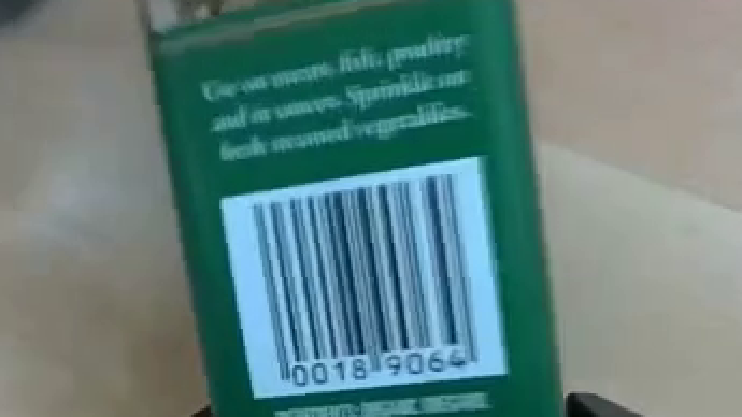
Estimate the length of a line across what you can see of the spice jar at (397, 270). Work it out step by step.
True size ≈ 3.9 cm
Opposite edges: (195, 297), (543, 252)
Size in the image = √((543 − 195)² + (297 − 252)²) = 351 px
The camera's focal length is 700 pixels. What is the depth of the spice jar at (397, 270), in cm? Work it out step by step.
Distance = focal length × true size ÷ size in the image = 700 × 3.9 ÷ 351 = 7.8 cm
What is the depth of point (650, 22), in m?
0.11
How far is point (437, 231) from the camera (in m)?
0.07
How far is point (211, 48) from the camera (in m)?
0.07
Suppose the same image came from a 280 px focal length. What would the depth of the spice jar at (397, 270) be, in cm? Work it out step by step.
Distance = focal length × true size ÷ size in the image = 280 × 3.9 ÷ 351 = 3.1 cm
